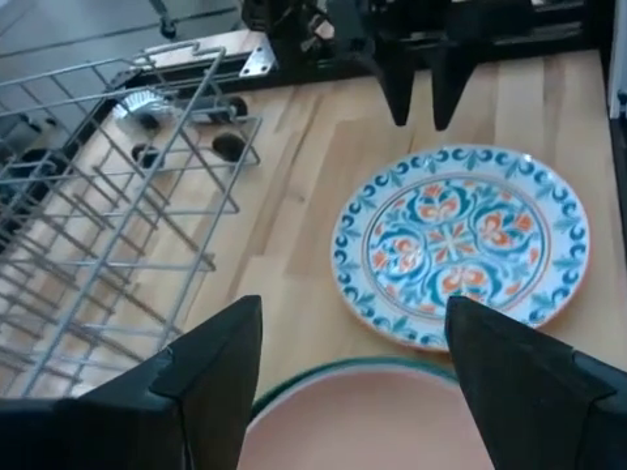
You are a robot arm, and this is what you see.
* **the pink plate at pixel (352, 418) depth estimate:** 26.2 cm.
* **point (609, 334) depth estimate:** 27.9 cm.
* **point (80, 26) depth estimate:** 370.1 cm.
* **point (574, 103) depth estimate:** 40.3 cm.
